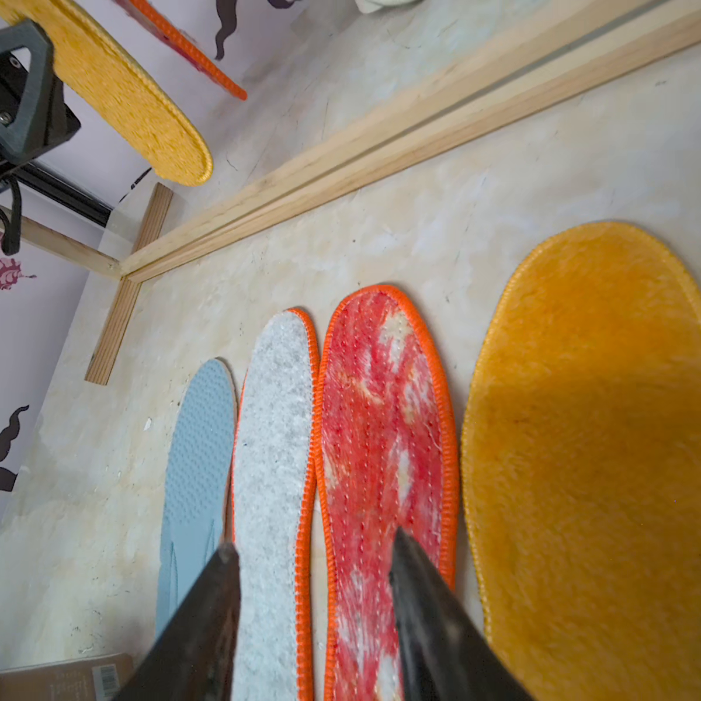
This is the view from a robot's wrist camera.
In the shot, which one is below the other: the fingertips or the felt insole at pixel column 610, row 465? The fingertips
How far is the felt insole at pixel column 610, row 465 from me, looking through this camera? About 0.123 meters
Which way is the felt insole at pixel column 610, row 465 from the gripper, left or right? Right
